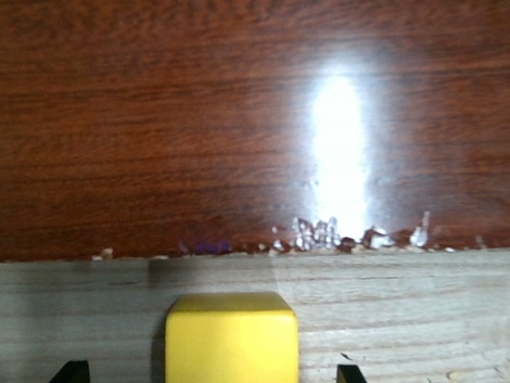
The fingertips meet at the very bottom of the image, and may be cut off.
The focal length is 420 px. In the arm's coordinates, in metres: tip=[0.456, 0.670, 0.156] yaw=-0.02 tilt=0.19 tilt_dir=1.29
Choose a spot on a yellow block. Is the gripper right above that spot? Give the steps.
Yellow block: pixel (231, 344)
Spot straight below the gripper: (217, 374)
Error right in the picture ≈ 0.006 m
Error up in the picture ≈ 0.012 m
Picture right, in the arm's axes = (cos(yaw), sin(yaw)) = (cos(-0.02), sin(-0.02)) = (1.000, -0.020)
Picture up, in the arm's axes = (-sin(yaw), cos(yaw)) = (0.020, 1.000)
Move = error right × picture right + error up × picture up = 0.006 × (1.000, -0.020) + 0.012 × (0.020, 1.000) = (0.006, 0.012) m
New position = tip + move = (0.456, 0.670) + (0.006, 0.012) = (0.462, 0.682) m
Distance to move = √(0.006² + 0.012²) = 0.013 m
Lined up (within 0.02 m)? 0.013 < 0.02, so yes
